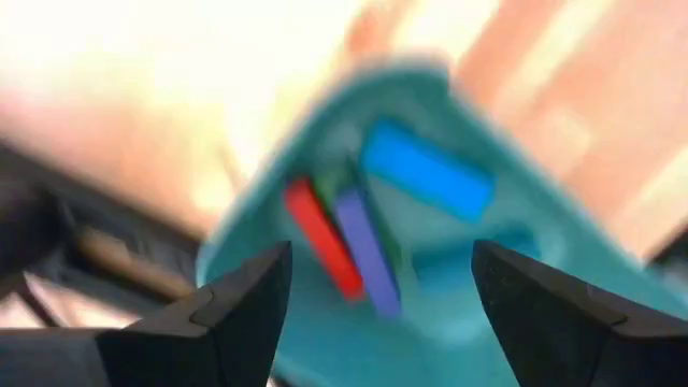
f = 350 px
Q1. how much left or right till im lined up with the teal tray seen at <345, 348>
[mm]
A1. My estimate is 11mm to the left.

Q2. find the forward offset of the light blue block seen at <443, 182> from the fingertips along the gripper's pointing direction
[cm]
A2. 8.6cm in the pointing direction.

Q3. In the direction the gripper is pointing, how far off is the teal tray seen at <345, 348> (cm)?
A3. Close to 6.9cm.

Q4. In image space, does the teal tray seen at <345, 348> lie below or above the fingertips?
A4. The teal tray seen at <345, 348> appears below the fingertips in the photo.

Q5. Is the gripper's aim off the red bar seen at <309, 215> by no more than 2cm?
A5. No

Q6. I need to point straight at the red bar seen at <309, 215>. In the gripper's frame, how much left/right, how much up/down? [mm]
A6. You'd move 32mm to the left and 21mm down.

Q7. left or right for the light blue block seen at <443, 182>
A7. Right, as far as I can tell.

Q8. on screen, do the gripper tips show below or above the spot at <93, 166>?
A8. In the frame, the gripper tips are below the spot at <93, 166>.

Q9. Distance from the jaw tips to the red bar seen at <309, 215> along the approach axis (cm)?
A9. Something like 8.4cm.

